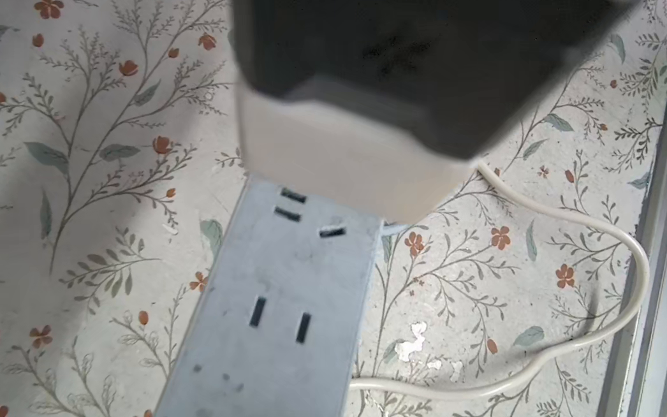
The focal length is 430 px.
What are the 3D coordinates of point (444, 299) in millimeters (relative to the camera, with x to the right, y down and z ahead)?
(78, 61, 301)

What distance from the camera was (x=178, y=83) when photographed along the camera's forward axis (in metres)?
0.282

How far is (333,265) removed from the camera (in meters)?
0.106

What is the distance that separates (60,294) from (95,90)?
11.8 centimetres

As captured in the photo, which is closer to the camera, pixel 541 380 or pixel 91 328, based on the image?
pixel 91 328

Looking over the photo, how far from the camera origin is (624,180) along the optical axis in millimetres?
366

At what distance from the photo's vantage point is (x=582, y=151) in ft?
1.183

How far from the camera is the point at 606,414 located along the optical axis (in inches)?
12.46

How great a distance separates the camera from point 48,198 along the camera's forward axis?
0.249m

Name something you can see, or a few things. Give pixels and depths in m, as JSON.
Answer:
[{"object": "strip", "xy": [255, 387], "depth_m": 0.089}]

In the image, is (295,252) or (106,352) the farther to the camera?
(106,352)

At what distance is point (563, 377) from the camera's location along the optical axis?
314 mm

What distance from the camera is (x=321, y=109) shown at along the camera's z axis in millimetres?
62

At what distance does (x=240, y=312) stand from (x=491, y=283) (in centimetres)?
25.9

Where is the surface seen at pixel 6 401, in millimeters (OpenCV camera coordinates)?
(-179, 99, 224)

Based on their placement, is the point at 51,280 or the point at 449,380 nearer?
the point at 51,280

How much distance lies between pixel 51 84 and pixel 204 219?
11.8 cm
